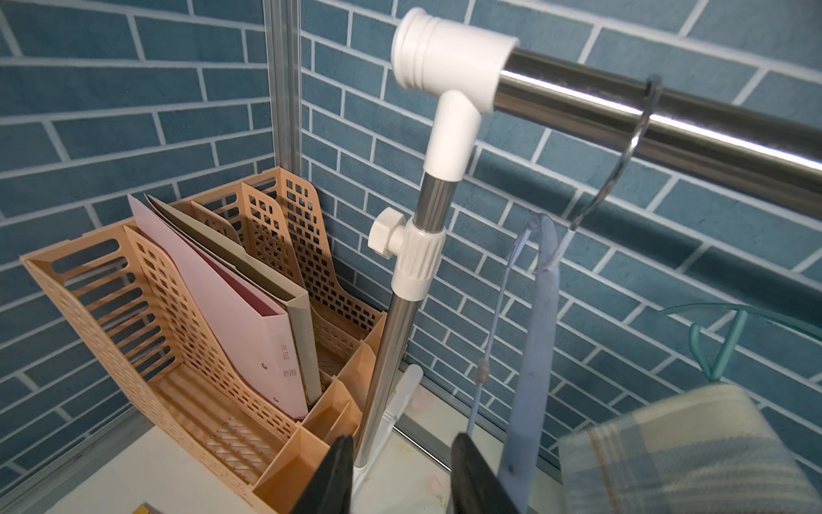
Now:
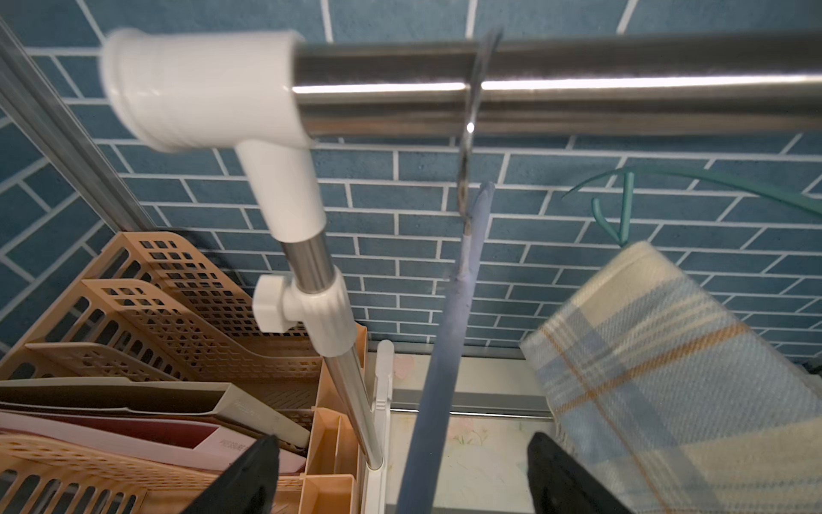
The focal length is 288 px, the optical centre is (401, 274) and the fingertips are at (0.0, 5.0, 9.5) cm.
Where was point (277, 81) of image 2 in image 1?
[494, 64]
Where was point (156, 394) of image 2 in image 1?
[253, 272]
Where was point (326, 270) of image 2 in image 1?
[440, 219]
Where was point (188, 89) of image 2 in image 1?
[441, 48]
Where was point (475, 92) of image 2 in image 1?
[644, 118]
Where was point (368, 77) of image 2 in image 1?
[554, 80]
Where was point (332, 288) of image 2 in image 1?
[437, 234]
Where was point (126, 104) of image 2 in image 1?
[402, 45]
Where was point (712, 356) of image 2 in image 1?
out of view
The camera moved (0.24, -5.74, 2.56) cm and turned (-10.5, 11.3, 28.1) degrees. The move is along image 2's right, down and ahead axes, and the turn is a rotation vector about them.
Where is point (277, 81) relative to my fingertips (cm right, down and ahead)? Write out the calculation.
Same point in image 1: (494, 64)
Lens distortion: small, but non-square pixels can throw off triangulation
Estimated depth ≈ 7.7 cm
Right of the camera ≈ -3.3 cm
Down from the camera ≈ -4.8 cm
Offset = (right, down, depth) - fingertips = (-3.3, -4.8, 7.7) - (0.0, 5.0, 9.5) = (-3.3, -9.8, -1.8) cm
Between the fingers? no
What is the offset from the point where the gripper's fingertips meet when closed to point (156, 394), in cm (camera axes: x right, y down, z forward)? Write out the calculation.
Same point in image 1: (253, 272)
Lens distortion: small, but non-square pixels can throw off triangulation
Estimated depth ≈ 23.8 cm
Right of the camera ≈ -20.3 cm
Down from the camera ≈ 9.2 cm
Offset = (right, down, depth) - fingertips = (-20.3, 9.2, 23.8) - (0.0, 5.0, 9.5) = (-20.3, 4.2, 14.3) cm
Between the fingers? no
